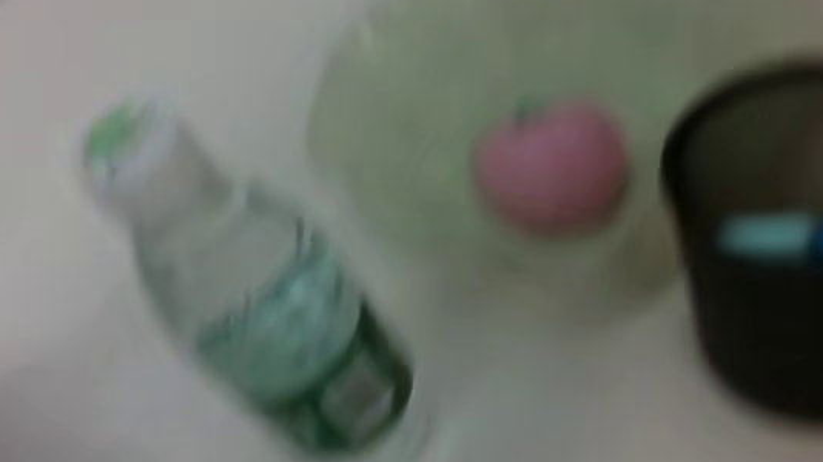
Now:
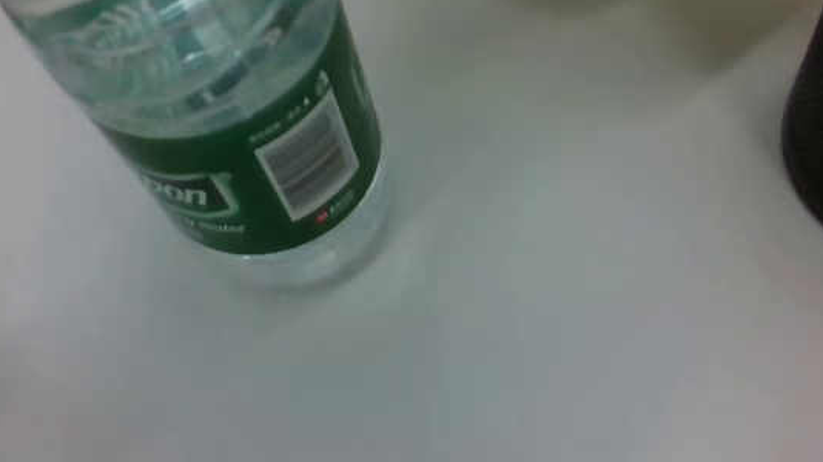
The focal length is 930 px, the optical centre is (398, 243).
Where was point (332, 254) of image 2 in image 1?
[390, 453]
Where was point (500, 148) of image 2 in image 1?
[505, 364]
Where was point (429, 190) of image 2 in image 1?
[458, 399]
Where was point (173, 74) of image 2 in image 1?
[268, 354]
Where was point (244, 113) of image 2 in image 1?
[312, 370]
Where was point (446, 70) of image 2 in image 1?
[465, 311]
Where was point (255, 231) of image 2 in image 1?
[332, 442]
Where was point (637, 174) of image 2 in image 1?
[601, 374]
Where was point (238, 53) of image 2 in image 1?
[304, 337]
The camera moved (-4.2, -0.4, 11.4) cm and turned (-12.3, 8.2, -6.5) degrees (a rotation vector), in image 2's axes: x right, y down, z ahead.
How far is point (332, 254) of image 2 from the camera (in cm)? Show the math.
Match in image 1: (390, 453)
Lens distortion: small
With the camera's turn undone = (390, 453) rotated by (12.3, -8.2, 6.5) degrees = (245, 242)
Parallax in x = 245 - 332 = -87 px
Pixels from centre = 245 - 398 = -153 px
Depth = (focal length * move right - pixels from centre * move ahead) / parallax = (930 * (-4.2) - (-153) * 11.4) / (-87) = (-3906 - (-1744.2)) / (-87) = -2161.8 / (-87) = 24.8 cm
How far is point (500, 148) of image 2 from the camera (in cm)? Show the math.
Match in image 1: (505, 364)
Lens distortion: small
With the camera's turn undone = (505, 364) rotated by (12.3, -8.2, 6.5) degrees = (368, 167)
Parallax in x = 368 - 500 = -132 px
Pixels from centre = 368 - 398 = -30 px
Depth = (focal length * move right - pixels from centre * move ahead) / parallax = (930 * (-4.2) - (-30) * 11.4) / (-132) = (-3906 - (-342)) / (-132) = -3564 / (-132) = 27.0 cm
